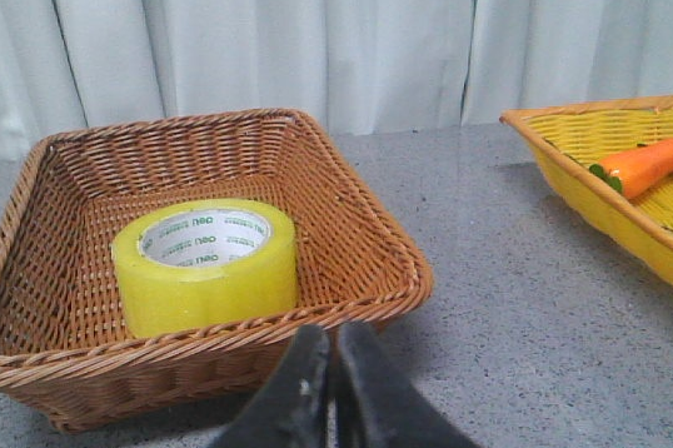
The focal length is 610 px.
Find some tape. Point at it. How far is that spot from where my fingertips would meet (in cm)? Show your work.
Where the fingertips would meet: at (327, 396), depth ~ 11.6 cm
Tape: at (233, 264), depth ~ 34.9 cm
Ahead = object depth - fingertip depth = 34.9 - 11.6 = 23.3 cm
Right of the fingertips ~ -5.4 cm
Down from the fingertips ~ -0.9 cm
Distance = sqrt(ahead**2 + right**2 + down**2) = sqrt(23.3**2 + (-5.4)**2 + (-0.9)**2) = 23.9 cm
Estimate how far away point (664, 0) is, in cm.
75.1
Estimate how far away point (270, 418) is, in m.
0.077
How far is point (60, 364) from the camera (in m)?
0.272
